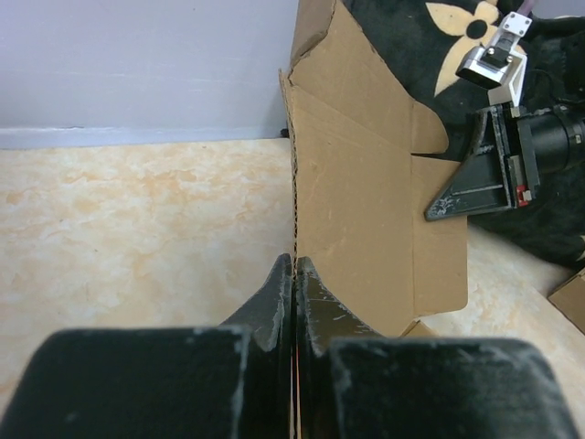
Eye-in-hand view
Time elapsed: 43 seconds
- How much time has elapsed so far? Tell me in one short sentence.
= So far, 43 seconds have elapsed.
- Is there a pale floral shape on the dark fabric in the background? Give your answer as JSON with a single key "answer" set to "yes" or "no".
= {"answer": "yes"}
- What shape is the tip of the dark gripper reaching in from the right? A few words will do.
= Roughly triangular, like a wedge
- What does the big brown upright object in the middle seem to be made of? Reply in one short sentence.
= It seems to be made of cardboard.
- Distance from camera to point 142,187: does it exceed 32 centimeters?
= Yes
- How far does the spot at 366,183 lie from the point of view of this shot? (Unit: centimeters) Just the number.
= 25.9
